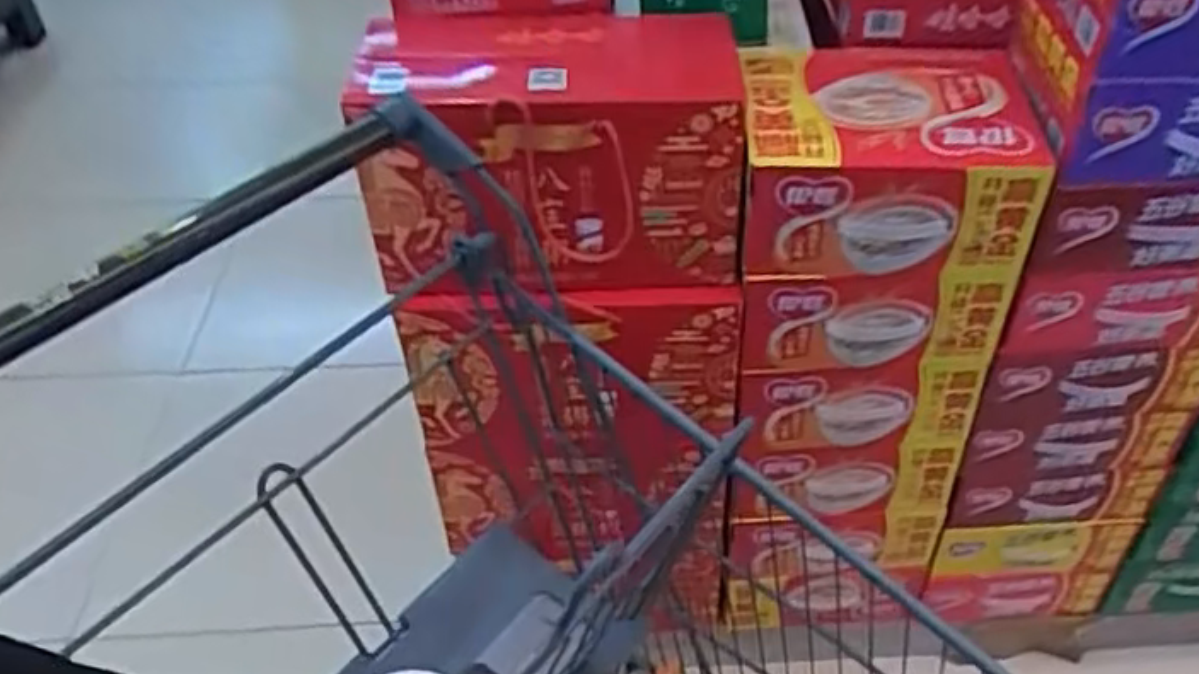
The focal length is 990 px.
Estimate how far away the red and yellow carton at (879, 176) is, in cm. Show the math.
Opposite edges: (748, 162), (1055, 162)
Actual size ≈ 31.0 cm
Apparent size = 1055 - 748 = 307 px
Distance from the camera = focal length * actual size / apparent size = 990 * 31.0 / 307 = 100.0 cm
